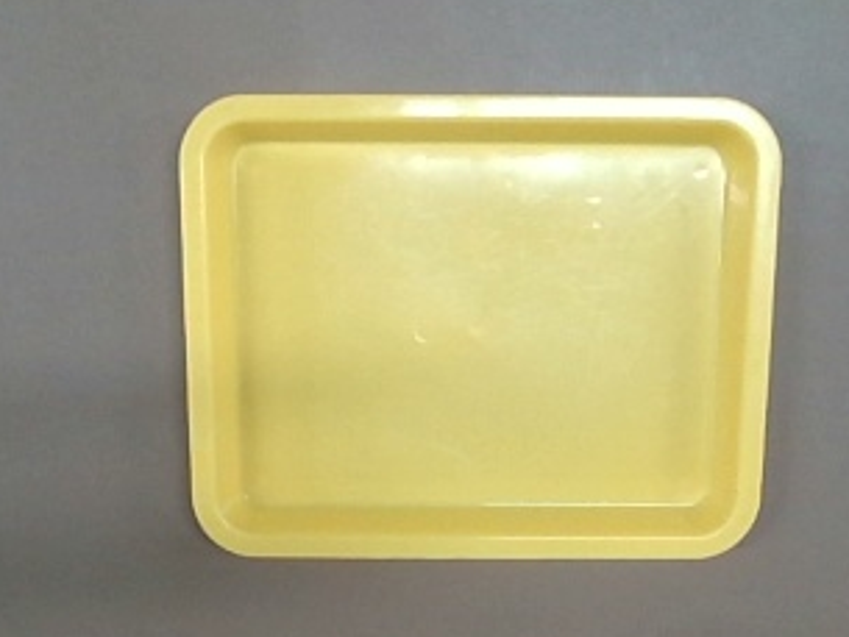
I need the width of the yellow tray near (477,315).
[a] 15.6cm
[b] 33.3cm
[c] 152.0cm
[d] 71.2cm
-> b
